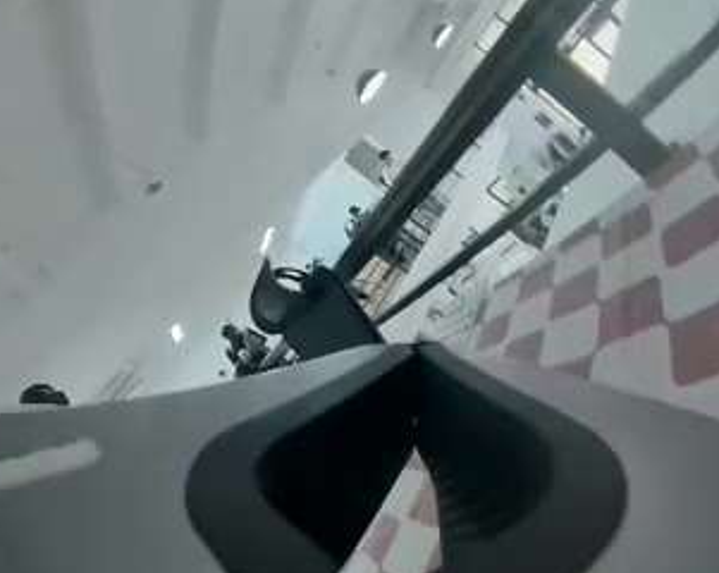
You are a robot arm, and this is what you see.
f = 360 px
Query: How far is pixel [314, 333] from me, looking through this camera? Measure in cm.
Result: Around 116.4 cm.
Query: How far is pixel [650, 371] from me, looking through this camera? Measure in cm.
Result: Around 27.4 cm.
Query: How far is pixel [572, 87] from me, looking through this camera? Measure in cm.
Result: Around 43.7 cm.
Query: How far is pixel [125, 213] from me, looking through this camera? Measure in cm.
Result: Around 390.1 cm.
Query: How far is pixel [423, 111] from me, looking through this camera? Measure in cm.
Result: Around 608.0 cm.
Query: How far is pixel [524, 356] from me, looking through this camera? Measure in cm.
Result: Around 48.9 cm.
